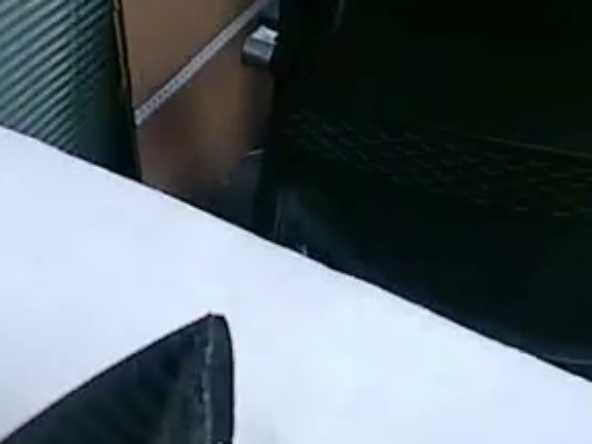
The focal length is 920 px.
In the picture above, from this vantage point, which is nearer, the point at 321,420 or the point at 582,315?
the point at 321,420

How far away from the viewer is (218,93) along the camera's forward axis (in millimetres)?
1713

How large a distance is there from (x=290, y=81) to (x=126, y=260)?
313 millimetres

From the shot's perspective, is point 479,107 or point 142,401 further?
point 479,107

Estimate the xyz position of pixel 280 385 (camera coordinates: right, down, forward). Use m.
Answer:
(-0.007, 0.076, 0.435)

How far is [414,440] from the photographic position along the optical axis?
16.59 inches

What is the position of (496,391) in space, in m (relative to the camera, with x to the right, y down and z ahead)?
(0.095, 0.080, 0.446)

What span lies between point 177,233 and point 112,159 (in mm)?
1047

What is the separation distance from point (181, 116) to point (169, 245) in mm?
1138

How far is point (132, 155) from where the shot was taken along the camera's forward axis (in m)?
1.547

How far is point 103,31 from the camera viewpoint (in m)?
1.360

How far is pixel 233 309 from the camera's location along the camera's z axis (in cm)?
46.6

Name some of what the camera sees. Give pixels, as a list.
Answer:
- black chair (566, 89)

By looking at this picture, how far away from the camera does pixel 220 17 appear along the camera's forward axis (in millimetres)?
1622

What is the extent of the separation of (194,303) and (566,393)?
0.612ft

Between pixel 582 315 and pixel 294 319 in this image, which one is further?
pixel 582 315

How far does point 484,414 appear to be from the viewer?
1.430 ft

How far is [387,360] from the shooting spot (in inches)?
17.79
